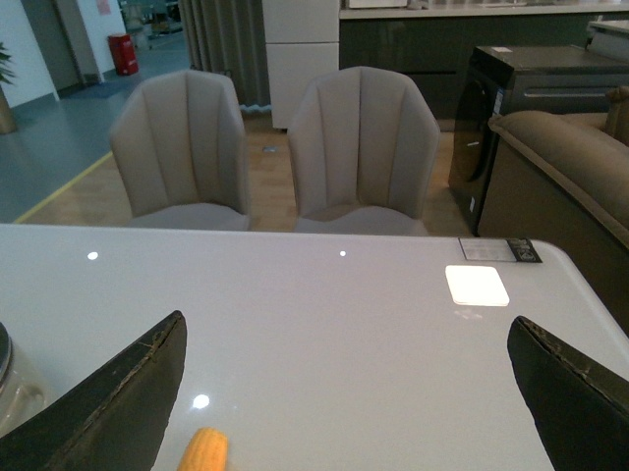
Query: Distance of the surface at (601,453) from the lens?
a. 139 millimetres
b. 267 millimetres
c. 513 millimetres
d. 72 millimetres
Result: d. 72 millimetres
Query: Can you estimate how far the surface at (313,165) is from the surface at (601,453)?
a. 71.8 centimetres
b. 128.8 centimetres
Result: b. 128.8 centimetres
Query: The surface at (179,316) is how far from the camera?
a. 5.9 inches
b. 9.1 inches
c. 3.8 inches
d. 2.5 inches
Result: c. 3.8 inches
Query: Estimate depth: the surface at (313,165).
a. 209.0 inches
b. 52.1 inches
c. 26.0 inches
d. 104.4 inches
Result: b. 52.1 inches
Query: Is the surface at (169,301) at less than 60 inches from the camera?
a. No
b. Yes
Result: b. Yes
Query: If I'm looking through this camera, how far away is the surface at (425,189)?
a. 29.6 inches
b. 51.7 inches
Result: b. 51.7 inches
